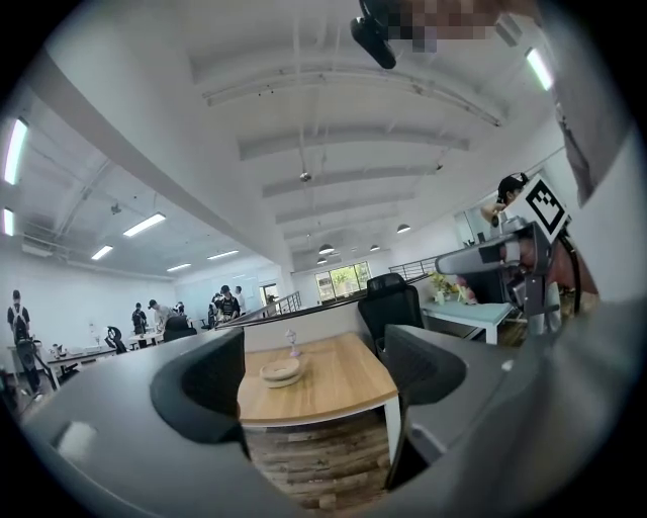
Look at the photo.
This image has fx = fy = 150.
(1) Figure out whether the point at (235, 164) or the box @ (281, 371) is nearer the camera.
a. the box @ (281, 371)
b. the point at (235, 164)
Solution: a. the box @ (281, 371)
